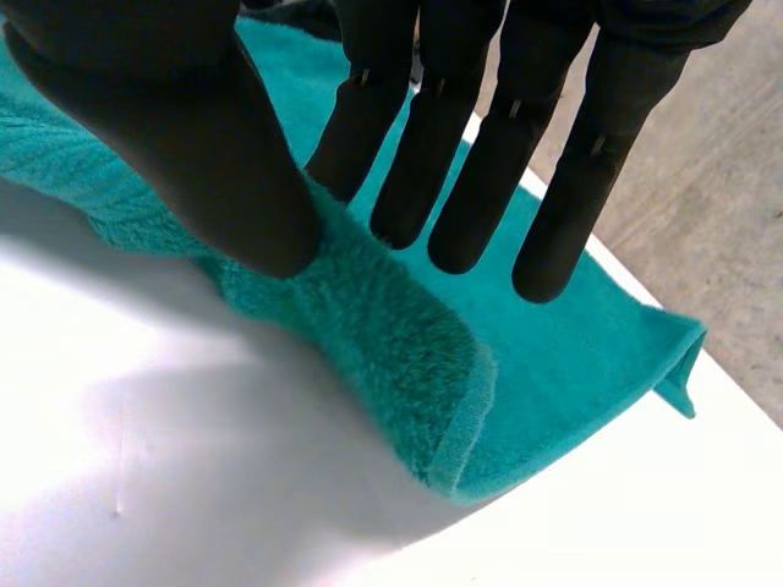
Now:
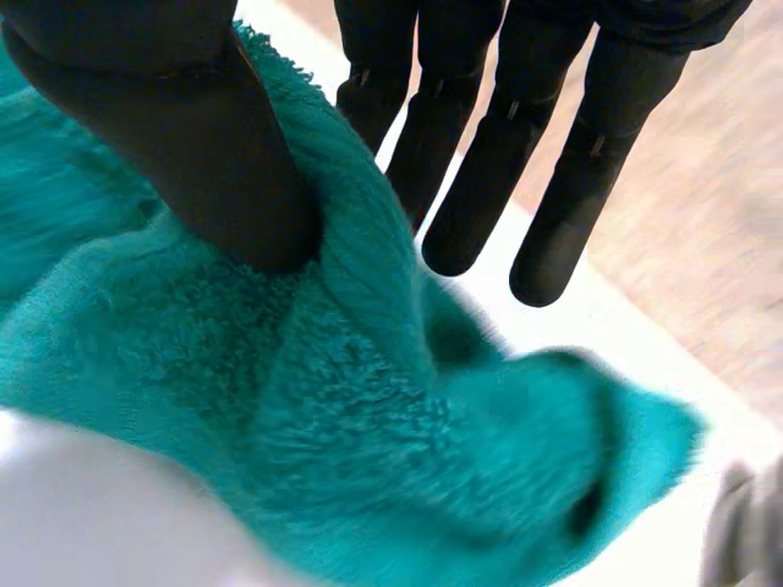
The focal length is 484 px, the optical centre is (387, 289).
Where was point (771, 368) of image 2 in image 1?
out of view
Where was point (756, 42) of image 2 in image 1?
out of view
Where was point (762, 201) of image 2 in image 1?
out of view
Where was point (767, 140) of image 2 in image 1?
out of view
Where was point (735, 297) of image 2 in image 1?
out of view
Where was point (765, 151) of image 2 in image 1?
out of view
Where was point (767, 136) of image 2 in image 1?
out of view
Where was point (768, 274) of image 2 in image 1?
out of view
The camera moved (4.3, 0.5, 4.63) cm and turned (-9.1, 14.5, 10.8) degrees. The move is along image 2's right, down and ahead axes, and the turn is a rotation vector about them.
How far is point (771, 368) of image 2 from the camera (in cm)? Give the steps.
In image 1: out of view, so can't triangulate
Depth by eye ≈ 50.5 cm
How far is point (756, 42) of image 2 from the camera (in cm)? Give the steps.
In image 1: out of view, so can't triangulate
Depth by eye ≈ 45.3 cm
